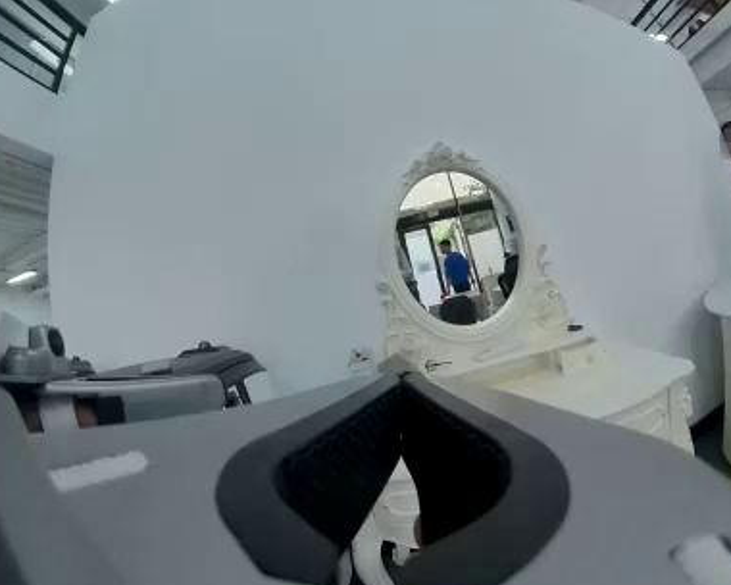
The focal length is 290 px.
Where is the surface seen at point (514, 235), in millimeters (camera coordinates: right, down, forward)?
(552, -199, 976)

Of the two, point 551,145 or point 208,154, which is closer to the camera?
point 551,145

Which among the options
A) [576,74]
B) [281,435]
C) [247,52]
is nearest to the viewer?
[281,435]

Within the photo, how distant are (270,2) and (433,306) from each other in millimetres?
1657

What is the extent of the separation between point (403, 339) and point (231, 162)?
0.968 metres

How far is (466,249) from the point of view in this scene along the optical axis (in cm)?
101.7

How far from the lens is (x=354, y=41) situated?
0.977 metres

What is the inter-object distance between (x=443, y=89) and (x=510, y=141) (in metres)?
0.347

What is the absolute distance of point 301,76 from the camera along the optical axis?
1.013m

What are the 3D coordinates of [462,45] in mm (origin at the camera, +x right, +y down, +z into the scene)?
(398, -1060, 927)

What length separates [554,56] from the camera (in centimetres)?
87.2

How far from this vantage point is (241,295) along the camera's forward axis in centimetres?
110.4

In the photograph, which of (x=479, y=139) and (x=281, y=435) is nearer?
(x=281, y=435)

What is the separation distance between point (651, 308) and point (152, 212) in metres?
2.207

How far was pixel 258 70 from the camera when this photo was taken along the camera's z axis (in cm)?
103.4

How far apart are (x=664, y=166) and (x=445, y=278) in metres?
1.185

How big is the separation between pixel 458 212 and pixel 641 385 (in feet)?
2.637

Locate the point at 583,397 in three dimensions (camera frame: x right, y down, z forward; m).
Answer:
(0.547, 0.296, 0.626)

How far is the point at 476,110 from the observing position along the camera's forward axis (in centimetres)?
93.7

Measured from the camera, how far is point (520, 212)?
0.924 meters

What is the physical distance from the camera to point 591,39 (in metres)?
0.832

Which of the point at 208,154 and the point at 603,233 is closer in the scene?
the point at 603,233

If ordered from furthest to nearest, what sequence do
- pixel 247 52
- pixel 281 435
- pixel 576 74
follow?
pixel 247 52
pixel 576 74
pixel 281 435
